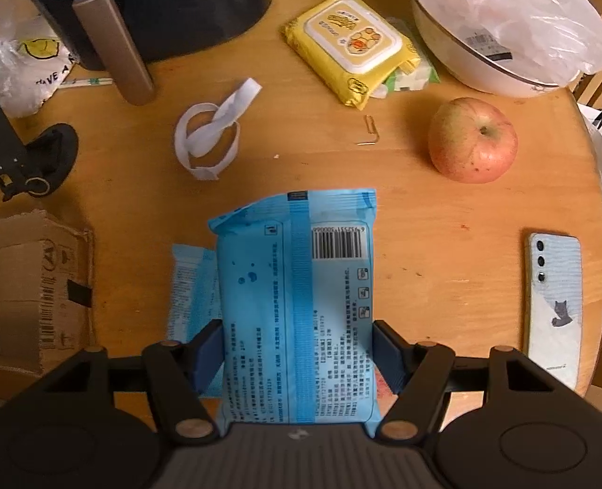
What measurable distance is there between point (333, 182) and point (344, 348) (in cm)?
18.9

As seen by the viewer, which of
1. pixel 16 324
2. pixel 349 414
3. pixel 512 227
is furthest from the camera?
pixel 512 227

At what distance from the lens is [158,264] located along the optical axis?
279mm

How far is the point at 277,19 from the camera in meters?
0.302

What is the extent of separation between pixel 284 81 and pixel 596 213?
1.119 ft

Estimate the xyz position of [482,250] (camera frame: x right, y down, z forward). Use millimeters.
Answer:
(154, 5, 271)

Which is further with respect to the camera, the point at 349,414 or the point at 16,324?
the point at 16,324

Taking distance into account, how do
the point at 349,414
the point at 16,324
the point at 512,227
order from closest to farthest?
the point at 349,414 → the point at 16,324 → the point at 512,227

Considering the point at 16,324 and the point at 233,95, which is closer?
the point at 16,324

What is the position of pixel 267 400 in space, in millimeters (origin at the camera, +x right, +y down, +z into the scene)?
(-12, 55, 114)

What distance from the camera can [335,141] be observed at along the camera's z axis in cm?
28.7

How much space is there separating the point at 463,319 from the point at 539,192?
14.3cm

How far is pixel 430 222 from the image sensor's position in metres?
0.275

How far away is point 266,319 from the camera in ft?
0.380

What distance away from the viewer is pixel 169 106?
299 mm

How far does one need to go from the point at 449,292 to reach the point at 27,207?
417 mm

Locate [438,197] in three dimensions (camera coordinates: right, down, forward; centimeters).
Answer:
(11.5, -3.9, 27.6)

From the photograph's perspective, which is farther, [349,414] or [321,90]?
[321,90]

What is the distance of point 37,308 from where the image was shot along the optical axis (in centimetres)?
20.7

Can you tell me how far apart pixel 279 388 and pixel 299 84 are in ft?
0.867

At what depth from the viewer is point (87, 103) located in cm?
30.4

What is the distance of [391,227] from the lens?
10.87 inches

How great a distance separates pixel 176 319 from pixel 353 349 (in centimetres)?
18.2
